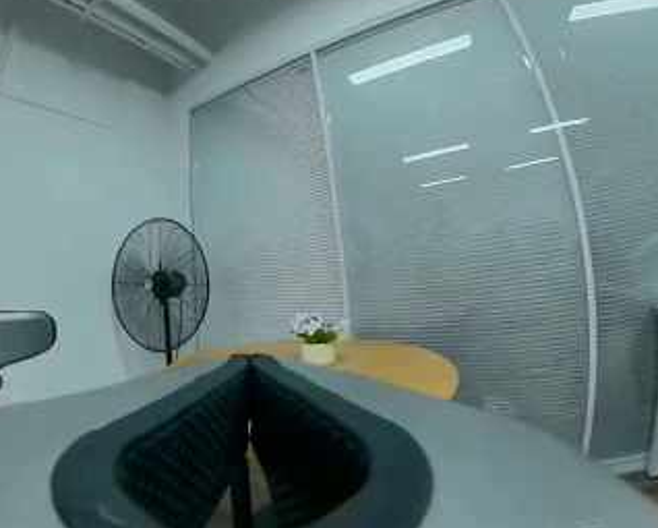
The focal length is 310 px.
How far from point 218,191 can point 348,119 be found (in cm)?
95.9

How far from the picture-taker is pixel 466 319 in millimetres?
1409

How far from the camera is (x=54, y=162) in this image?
1.259 meters

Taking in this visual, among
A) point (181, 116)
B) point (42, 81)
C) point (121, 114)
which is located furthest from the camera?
point (181, 116)

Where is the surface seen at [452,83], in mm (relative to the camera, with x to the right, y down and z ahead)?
(638, -835, 1364)

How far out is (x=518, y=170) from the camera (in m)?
1.295

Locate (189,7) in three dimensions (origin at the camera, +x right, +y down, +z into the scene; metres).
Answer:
(-1.143, -2.267, 1.979)

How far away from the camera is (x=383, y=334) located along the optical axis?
1.546 metres

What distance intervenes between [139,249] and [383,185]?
1.362 m

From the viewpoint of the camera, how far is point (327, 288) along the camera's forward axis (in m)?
1.646

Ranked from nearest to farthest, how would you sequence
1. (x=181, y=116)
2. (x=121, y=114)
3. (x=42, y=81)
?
(x=42, y=81), (x=121, y=114), (x=181, y=116)

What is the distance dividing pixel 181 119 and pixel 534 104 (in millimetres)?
2265

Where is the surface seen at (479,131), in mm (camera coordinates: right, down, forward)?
(713, -573, 1341)

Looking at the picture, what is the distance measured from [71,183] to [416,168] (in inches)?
74.71

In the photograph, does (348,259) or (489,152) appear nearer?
(489,152)

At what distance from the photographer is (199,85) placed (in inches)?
76.81

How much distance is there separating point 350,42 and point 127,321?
79.35 inches

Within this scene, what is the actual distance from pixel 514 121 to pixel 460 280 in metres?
0.749

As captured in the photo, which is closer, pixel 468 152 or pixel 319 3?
pixel 468 152

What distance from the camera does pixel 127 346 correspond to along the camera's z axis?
162.9cm

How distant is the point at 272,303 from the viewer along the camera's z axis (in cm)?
177.3

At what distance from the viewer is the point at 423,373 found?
0.981 meters

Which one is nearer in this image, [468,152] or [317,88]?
[468,152]
